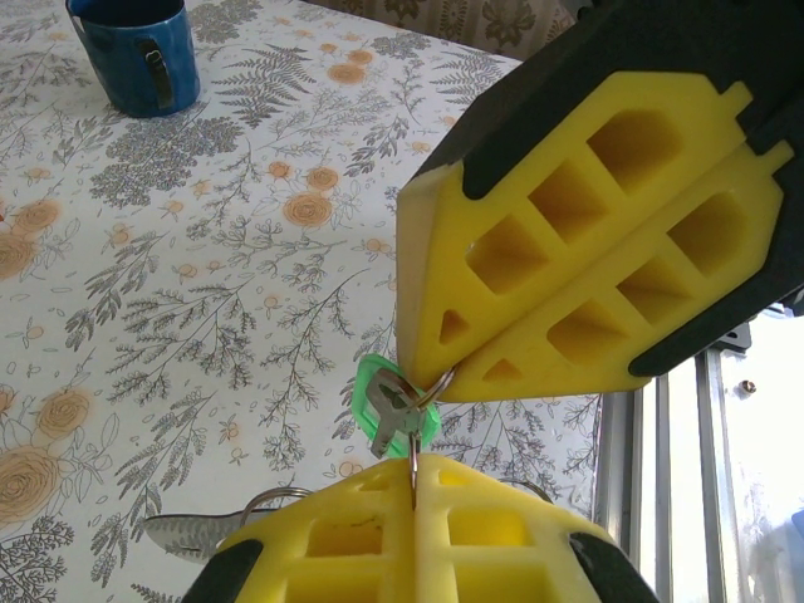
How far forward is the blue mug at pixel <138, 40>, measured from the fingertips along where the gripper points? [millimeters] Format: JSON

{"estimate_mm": 367}

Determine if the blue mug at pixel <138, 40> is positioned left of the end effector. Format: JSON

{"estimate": true}

